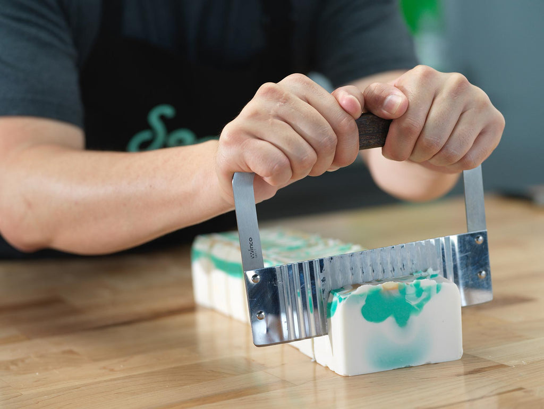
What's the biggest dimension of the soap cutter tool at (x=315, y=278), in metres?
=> 0.170 m
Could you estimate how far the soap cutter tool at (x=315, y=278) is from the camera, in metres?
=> 0.607 m
